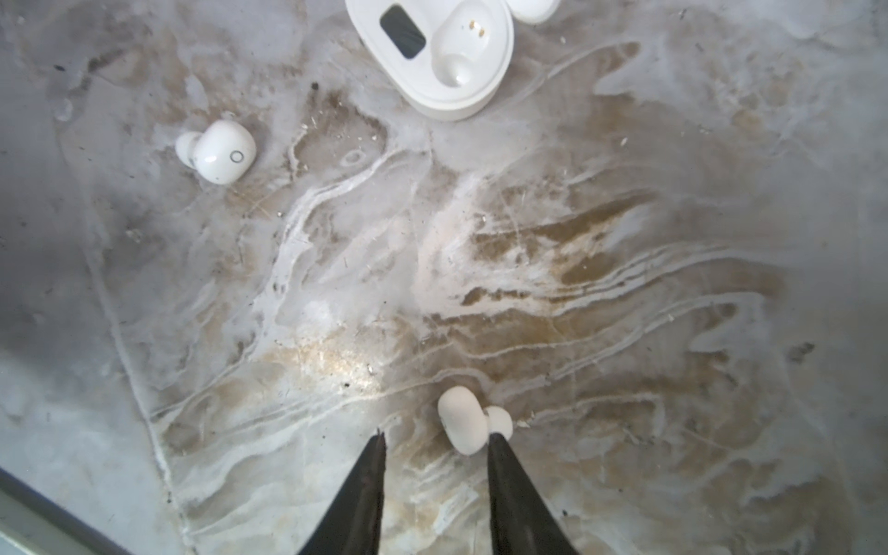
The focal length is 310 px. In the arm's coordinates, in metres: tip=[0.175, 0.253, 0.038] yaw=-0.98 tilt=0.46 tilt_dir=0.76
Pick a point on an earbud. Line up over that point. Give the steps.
Earbud: pixel (217, 151)
Going straight down, the gripper lands at: (436, 423)
Error right in the picture ≈ -0.073 m
Error up in the picture ≈ 0.090 m
Picture right, in the arm's axes = (cos(yaw), sin(yaw)) = (cos(-0.98), sin(-0.98)) = (0.557, -0.830)
Picture up, in the arm's axes = (-sin(yaw), cos(yaw)) = (0.830, 0.557)
Move = error right × picture right + error up × picture up = -0.073 × (0.557, -0.830) + 0.090 × (0.830, 0.557) = (0.034, 0.111) m
New position = tip + move = (0.175, 0.253) + (0.034, 0.111) = (0.209, 0.364) m
Distance to move = √(0.034² + 0.111²) = 0.116 m
Lined up already (within 0.02 m)? 0.116 ≥ 0.02, so no
